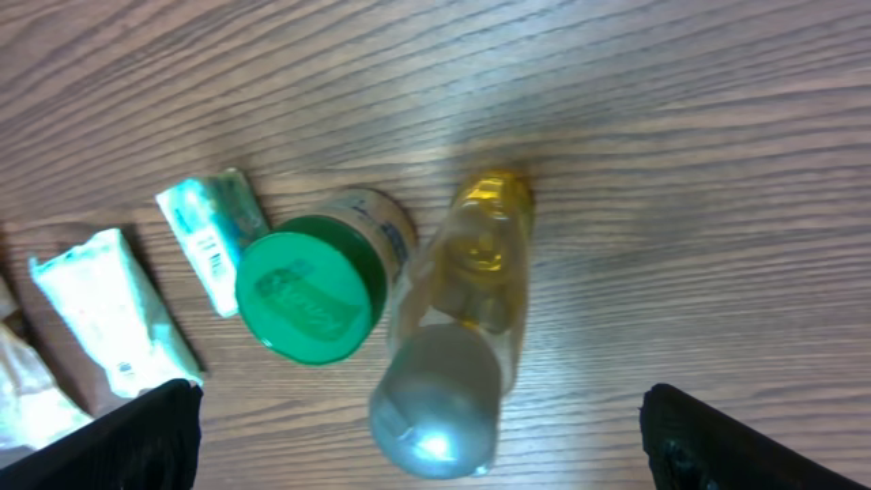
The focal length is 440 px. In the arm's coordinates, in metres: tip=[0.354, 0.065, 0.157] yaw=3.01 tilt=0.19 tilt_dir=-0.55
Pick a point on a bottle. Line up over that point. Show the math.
Bottle: pixel (455, 338)
Spot straight below the gripper: (433, 394)
Gap right in the image ≈ 0.003 m
Gap up in the image ≈ 0.004 m
Image right, in the arm's axes = (cos(yaw), sin(yaw)) = (cos(3.01), sin(3.01)) = (-0.991, 0.131)
Image up, in the arm's axes = (-sin(yaw), cos(yaw)) = (-0.131, -0.991)
Move = gap right * image right + gap up * image up = 0.003 * (-0.991, 0.131) + 0.004 * (-0.131, -0.991) = (-0.003, -0.004) m
Goal = tip + move = (0.354, 0.065) + (-0.003, -0.004) = (0.351, 0.061) m
Length of the move = sqrt((-0.003)^2 + (-0.004)^2) = 0.005 m
Lined up to begin with (within 0.02 m)? 0.005 < 0.02, so yes
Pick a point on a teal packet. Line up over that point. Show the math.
Teal packet: pixel (210, 208)
Spot straight below the gripper: (433, 394)
Gap right in the image ≈ -0.140 m
Gap up in the image ≈ 0.002 m
Image right, in the arm's axes = (cos(yaw), sin(yaw)) = (cos(3.01), sin(3.01)) = (-0.991, 0.131)
Image up, in the arm's axes = (-sin(yaw), cos(yaw)) = (-0.131, -0.991)
Move = gap right * image right + gap up * image up = -0.140 * (-0.991, 0.131) + 0.002 * (-0.131, -0.991) = (0.138, -0.020) m
Goal = tip + move = (0.354, 0.065) + (0.138, -0.020) = (0.492, 0.045) m
Length of the move = sqrt(0.138^2 + (-0.020)^2) = 0.139 m
Lined up to begin with (within 0.02 m)? 0.139 >= 0.02, so no
